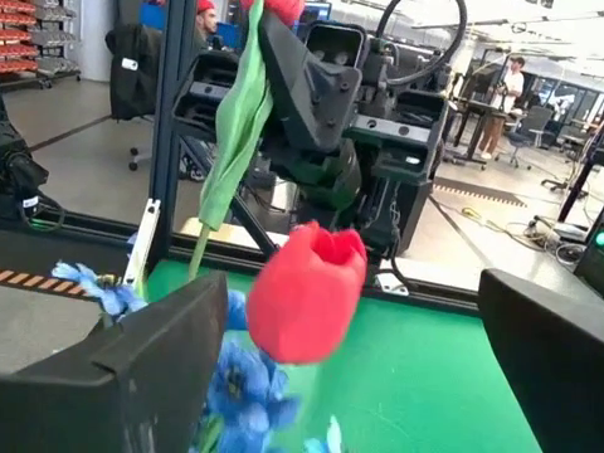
**Depth check: which is nearer the camera, the point at (128, 330) or the point at (425, 400)? Use a full sentence.**
Comparing how far the point at (128, 330) and the point at (425, 400) are from the camera, the nearer is the point at (128, 330).

**I need to know: is the point at (58, 329) over 300 centimetres from the camera?**
no

**Work out how far the point at (321, 404) is from the point at (425, 400). Use a full sentence.**
The point at (425, 400) lies at a distance from the point at (321, 404) of about 15.0 centimetres.

**From where this photo was taken, how far away is the point at (444, 252)? Use a full sentence.**
Seen from the camera, the point at (444, 252) lies at a depth of 323.0 centimetres.

**Depth to the point at (321, 404), please. Use a full sentence.**
Seen from the camera, the point at (321, 404) lies at a depth of 50.3 centimetres.

**The point at (267, 53) and the point at (24, 290): which is further from the camera? Use a full sentence.**
Comparing how far the point at (267, 53) and the point at (24, 290) are from the camera, the farther is the point at (24, 290).

**Could you tell me how far apart the point at (58, 329) and the point at (267, 53) really are? Use a full sentence.**
The actual distance between the point at (58, 329) and the point at (267, 53) is close to 181.2 centimetres.

